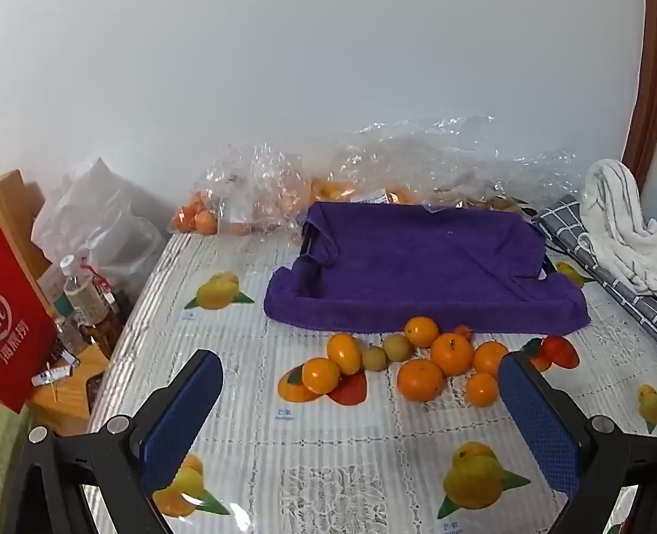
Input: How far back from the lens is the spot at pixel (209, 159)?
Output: 568 mm.
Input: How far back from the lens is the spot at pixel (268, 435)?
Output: 259 mm.
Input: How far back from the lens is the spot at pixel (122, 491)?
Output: 46 mm.
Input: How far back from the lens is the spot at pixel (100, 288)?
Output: 463 mm.
